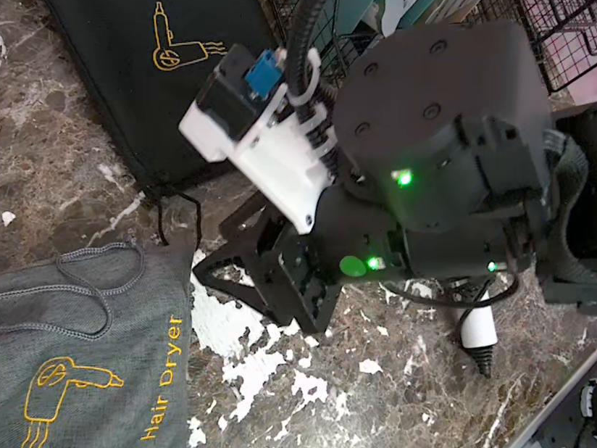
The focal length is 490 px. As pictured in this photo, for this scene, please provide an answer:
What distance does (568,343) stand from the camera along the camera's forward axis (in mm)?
614

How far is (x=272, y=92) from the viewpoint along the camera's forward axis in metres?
0.260

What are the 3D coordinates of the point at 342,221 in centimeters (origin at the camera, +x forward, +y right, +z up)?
(27.5, 2.3, 0.0)

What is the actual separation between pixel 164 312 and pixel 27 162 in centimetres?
16.8

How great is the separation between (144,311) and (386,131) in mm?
196

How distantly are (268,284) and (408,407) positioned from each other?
0.883 ft

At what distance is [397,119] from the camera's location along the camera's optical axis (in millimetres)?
194

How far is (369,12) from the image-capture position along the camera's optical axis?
0.467 meters

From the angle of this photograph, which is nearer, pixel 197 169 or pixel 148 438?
pixel 148 438

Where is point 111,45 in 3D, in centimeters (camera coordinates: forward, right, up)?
(42.7, -16.0, 13.9)

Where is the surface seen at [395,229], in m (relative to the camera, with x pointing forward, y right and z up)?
(0.261, 0.049, -0.004)

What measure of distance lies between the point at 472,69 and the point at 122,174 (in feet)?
1.012

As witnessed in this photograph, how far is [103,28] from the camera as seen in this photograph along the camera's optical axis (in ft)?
1.395

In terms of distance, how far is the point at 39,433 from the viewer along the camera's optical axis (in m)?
0.281

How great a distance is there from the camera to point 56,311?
0.270 metres

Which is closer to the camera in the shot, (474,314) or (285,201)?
(285,201)

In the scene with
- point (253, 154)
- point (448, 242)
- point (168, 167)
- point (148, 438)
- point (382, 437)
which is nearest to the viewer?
point (448, 242)

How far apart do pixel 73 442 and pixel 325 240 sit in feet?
0.655

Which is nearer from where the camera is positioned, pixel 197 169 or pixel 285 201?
pixel 285 201

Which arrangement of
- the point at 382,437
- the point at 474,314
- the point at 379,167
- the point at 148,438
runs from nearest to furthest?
the point at 379,167 → the point at 148,438 → the point at 382,437 → the point at 474,314

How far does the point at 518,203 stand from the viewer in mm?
211

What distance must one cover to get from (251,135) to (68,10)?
24.8 centimetres

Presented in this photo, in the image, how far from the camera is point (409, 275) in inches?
10.66
